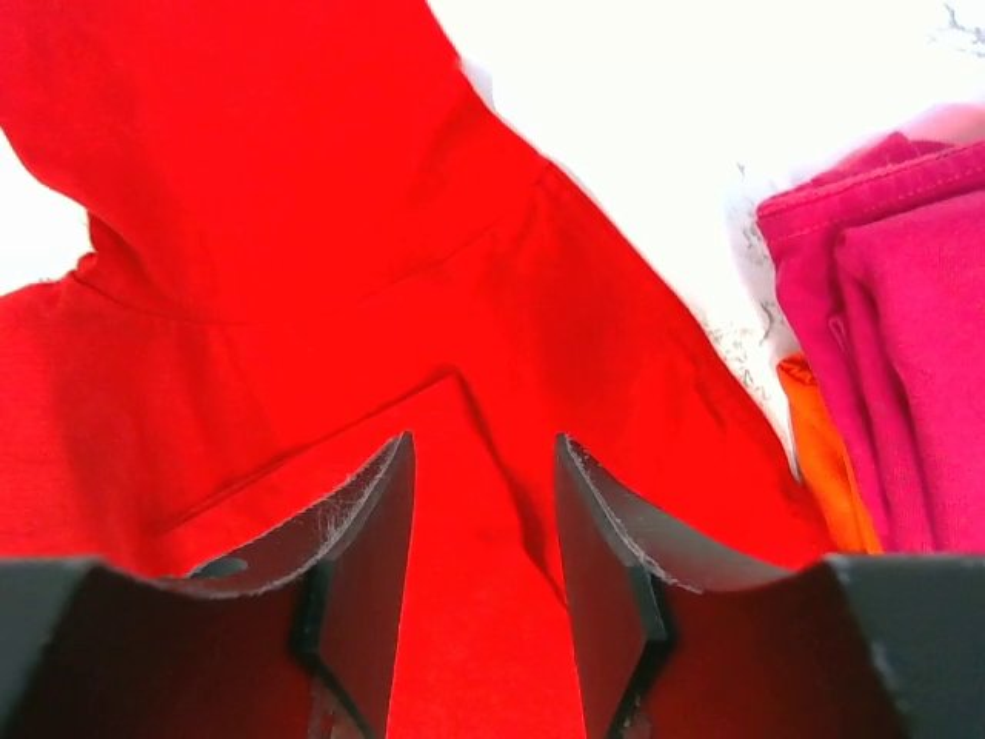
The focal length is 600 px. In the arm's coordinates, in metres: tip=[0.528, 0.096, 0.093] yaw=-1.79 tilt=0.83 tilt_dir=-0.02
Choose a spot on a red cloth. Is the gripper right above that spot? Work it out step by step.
Red cloth: pixel (336, 262)
Going straight down, the gripper lands at: (525, 418)
Error right in the picture: about -0.070 m
Error up in the picture: about 0.057 m
Picture right, in the arm's axes = (cos(yaw), sin(yaw)) = (cos(-1.79), sin(-1.79)) = (-0.217, -0.976)
Picture up, in the arm's axes = (-sin(yaw), cos(yaw)) = (0.976, -0.217)
Move = error right * picture right + error up * picture up = -0.070 * (-0.217, -0.976) + 0.057 * (0.976, -0.217) = (0.071, 0.056) m
New position = tip + move = (0.528, 0.096) + (0.071, 0.056) = (0.599, 0.152) m
Distance to move = sqrt(0.071^2 + 0.056^2) = 0.090 m
Lined up (within 0.02 m)? 0.090 >= 0.02, so no
